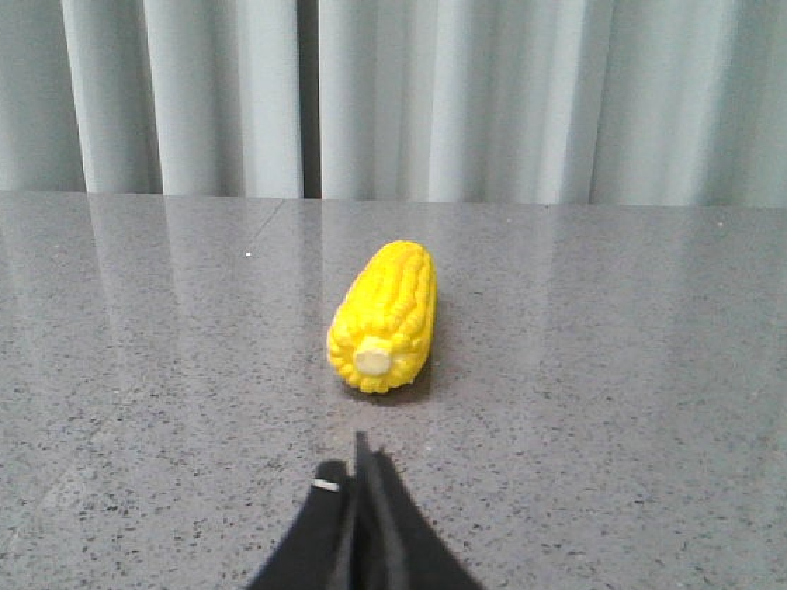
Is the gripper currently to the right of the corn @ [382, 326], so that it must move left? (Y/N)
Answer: N
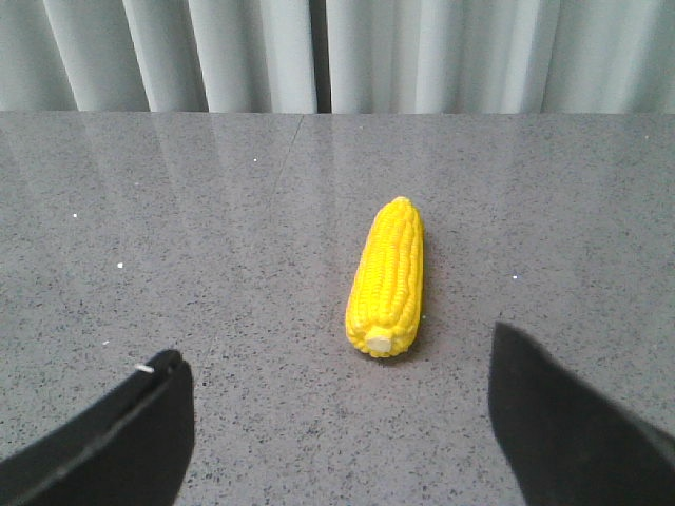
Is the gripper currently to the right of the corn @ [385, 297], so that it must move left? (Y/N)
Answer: N
